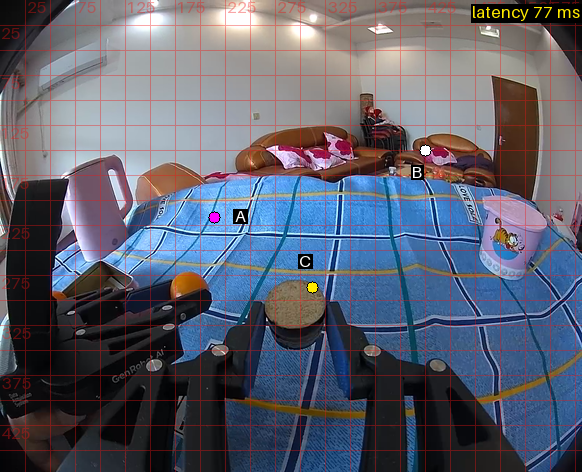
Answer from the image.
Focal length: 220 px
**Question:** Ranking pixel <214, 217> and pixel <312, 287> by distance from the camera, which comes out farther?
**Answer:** Pixel <214, 217>

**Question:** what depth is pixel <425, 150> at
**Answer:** About 8.7 feet

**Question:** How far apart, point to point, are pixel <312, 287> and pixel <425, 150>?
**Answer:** About 11.5 feet

